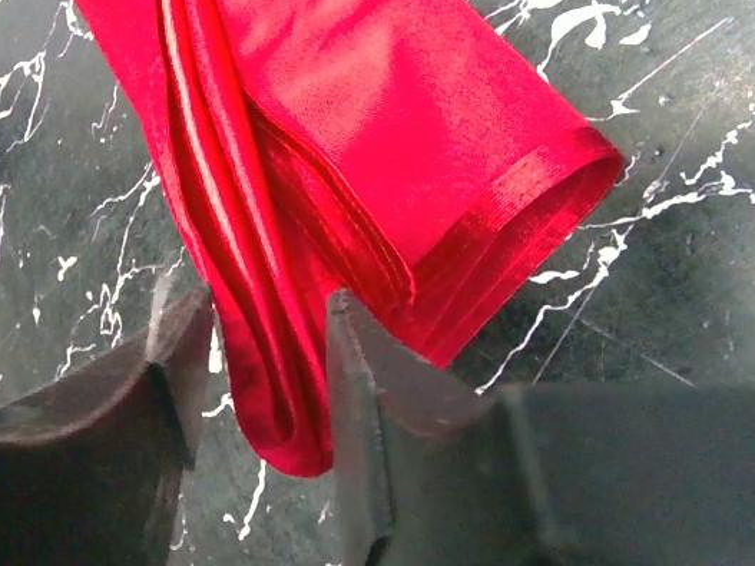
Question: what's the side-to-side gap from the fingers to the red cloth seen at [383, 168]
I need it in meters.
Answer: The horizontal offset in the image from the tool tip to the red cloth seen at [383, 168] is 0.030m right.

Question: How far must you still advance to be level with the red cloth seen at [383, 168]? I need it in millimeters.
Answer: The fingertips would come level with the red cloth seen at [383, 168] after a forward move of 31mm.

